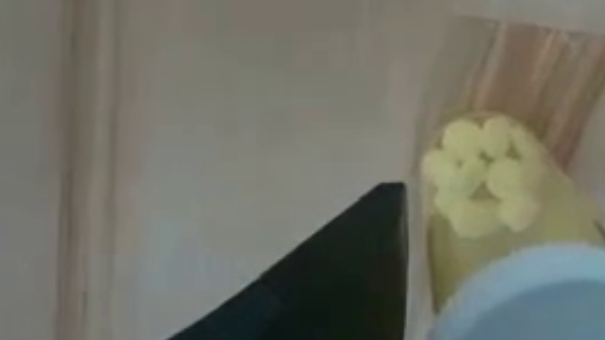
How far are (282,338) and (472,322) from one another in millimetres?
16

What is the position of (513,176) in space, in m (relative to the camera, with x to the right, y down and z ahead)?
(0.029, 0.001, 0.101)

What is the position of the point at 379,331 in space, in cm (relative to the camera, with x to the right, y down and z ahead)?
(0.9, 1.8, 8.4)

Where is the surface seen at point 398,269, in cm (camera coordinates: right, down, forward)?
(1.2, 1.2, 9.2)

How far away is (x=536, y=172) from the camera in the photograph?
103 millimetres

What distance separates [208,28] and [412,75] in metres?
0.033

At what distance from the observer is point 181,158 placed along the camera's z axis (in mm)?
128

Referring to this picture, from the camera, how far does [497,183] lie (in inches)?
3.95

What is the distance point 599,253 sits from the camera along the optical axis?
65mm

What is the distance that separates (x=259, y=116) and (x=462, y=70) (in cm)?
3.4

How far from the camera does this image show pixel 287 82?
0.401 feet

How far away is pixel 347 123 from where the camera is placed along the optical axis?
0.407ft

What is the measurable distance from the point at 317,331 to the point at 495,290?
1.6 cm

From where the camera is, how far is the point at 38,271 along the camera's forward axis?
13.7cm

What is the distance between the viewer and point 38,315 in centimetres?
14.0

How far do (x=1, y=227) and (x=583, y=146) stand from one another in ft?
0.319

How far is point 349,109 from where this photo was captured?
123 millimetres

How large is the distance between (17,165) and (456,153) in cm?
7.0
